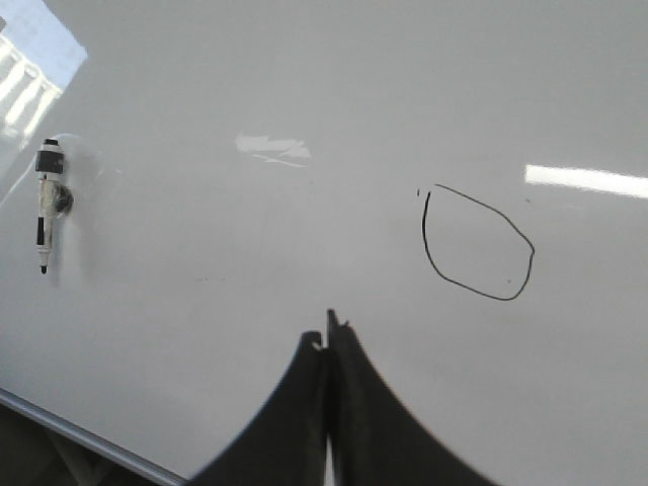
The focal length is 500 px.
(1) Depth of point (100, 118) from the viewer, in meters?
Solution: Around 0.507 m.
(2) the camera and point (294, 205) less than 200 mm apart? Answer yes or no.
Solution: No
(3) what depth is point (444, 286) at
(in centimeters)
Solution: It's about 36.9 cm away.
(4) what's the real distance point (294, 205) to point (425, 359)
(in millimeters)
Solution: Roughly 163 mm.
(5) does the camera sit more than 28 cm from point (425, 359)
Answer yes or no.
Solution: Yes
